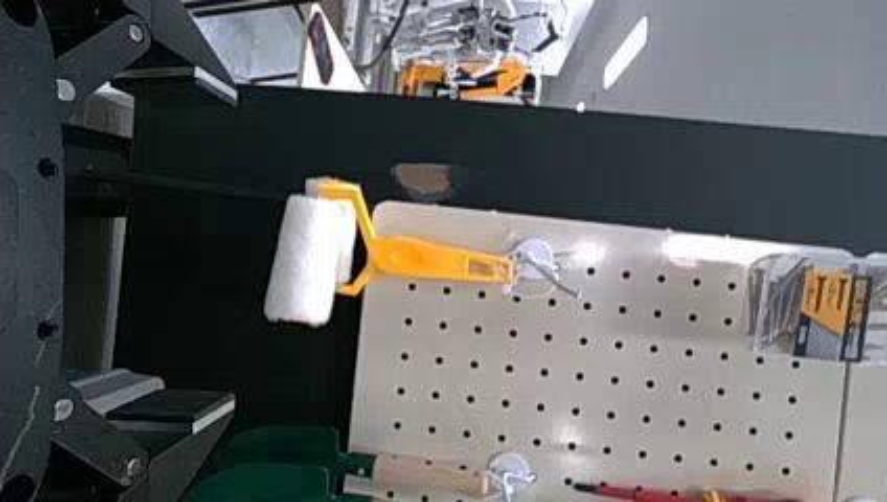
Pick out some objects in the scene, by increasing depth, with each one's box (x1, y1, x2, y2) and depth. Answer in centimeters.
clear plastic box: [745, 253, 887, 366], 27.4 cm
yellow paint roller: [264, 178, 515, 326], 28.7 cm
green trowel: [215, 427, 490, 498], 35.3 cm
white suction hook: [510, 238, 582, 299], 37.0 cm
white suction hook: [487, 452, 538, 502], 37.0 cm
white pegboard: [349, 203, 843, 502], 37.0 cm

